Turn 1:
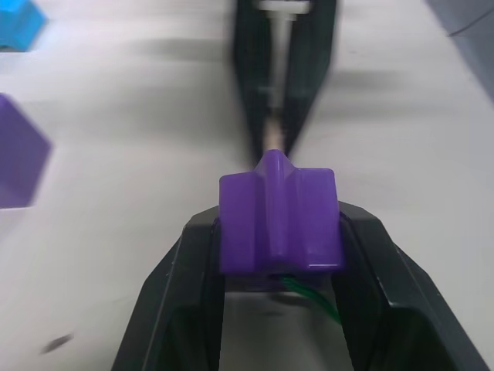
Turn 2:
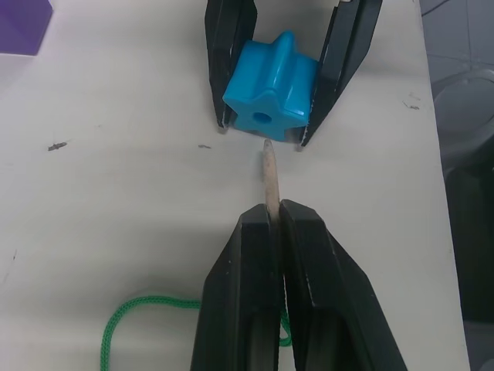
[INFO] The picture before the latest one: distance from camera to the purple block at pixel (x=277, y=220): 7 centimeters.
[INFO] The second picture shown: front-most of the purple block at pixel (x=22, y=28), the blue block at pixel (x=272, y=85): The blue block.
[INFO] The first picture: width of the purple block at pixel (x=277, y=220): 3 centimeters.
